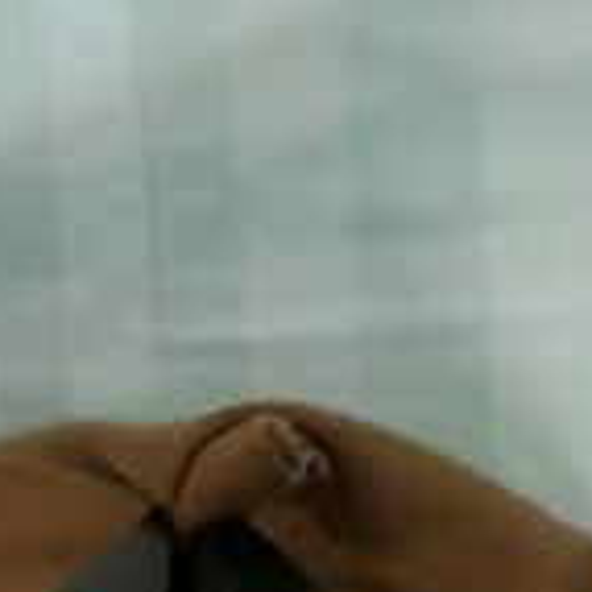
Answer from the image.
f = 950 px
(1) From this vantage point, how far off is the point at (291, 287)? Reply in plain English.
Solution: 11.5 in, roughly.
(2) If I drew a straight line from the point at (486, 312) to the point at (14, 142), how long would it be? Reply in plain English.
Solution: I get 7.3 in.
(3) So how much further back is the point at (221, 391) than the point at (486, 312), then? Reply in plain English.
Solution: The point at (221, 391) is 1.9 in farther back.
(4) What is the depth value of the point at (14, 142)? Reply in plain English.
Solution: 13.6 in.
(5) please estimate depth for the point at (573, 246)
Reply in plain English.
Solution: 9.8 in.
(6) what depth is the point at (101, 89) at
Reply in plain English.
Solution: It's roughly 12.7 in from the lens.
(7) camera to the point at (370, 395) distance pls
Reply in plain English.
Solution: Roughly 11.1 in.
